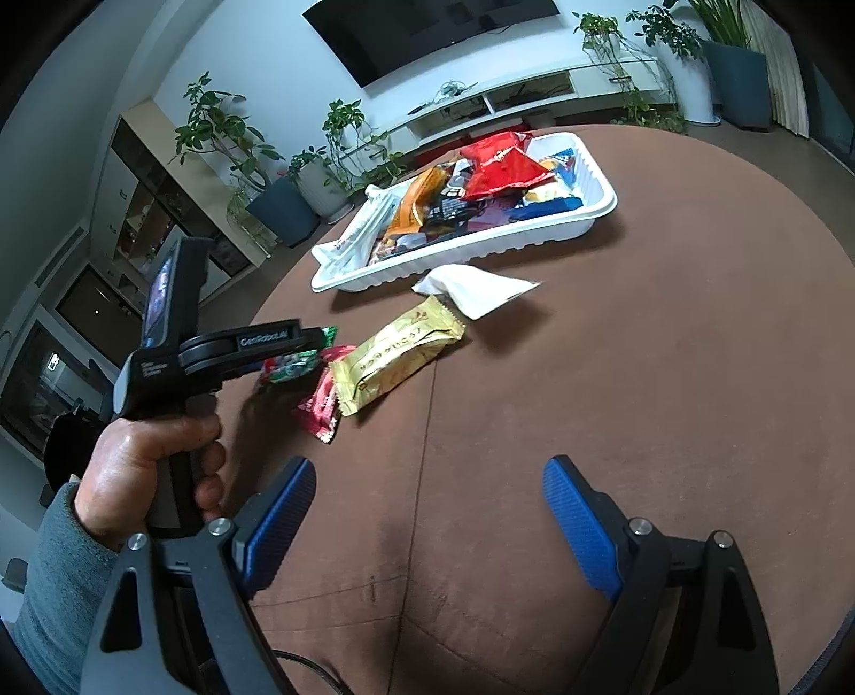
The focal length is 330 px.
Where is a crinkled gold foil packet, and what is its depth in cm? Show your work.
Position in the image: (402, 358)
Edges: (377, 332), (408, 377)
Span in pixels = sqrt((408 - 377)^2 + (377 - 332)^2) = 55 px
True span ≈ 3.4 cm
Distance from the camera = focal length * true span / span in pixels = 330 * 3.4 / 55 = 20.4 cm
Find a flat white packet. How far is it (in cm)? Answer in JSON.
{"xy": [476, 288], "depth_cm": 18.6}
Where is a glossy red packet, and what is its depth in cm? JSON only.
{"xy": [320, 400], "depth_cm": 21.5}
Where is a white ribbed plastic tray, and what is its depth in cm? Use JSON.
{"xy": [481, 244], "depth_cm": 22.3}
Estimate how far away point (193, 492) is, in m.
0.15
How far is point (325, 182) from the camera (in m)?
1.89
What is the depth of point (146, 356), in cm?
11.9
